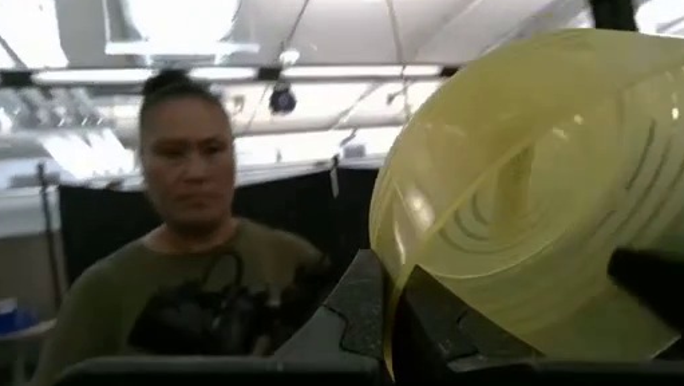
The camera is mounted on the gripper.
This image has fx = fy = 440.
[request] The surface at (143, 12): less than 600 centimeters from camera? Return a boolean.
[reply] true
[request] The surface at (601, 244): less than 8.9 centimeters from camera? Return a boolean.
[reply] false
[request] The surface at (358, 24): less than 200 centimeters from camera? Return a boolean.
[reply] false
[request] The surface at (38, 103): less than 140 centimeters from camera? Return a boolean.
[reply] false
